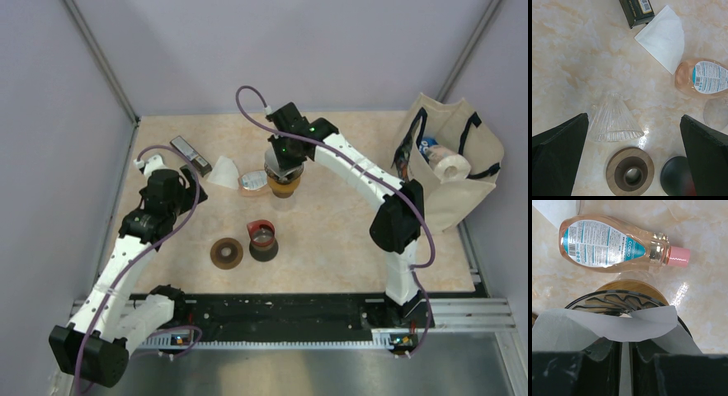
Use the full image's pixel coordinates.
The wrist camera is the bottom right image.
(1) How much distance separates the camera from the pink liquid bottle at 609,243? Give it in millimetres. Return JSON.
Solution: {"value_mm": 236}
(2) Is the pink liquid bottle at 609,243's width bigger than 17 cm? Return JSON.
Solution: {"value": false}
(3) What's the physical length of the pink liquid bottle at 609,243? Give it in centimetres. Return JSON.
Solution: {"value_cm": 18.7}
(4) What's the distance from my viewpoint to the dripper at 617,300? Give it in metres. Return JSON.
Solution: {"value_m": 0.105}
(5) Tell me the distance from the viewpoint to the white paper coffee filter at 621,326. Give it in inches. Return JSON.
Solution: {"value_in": 4.0}
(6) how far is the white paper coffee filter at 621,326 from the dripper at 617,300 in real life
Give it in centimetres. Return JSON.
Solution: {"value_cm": 1.7}
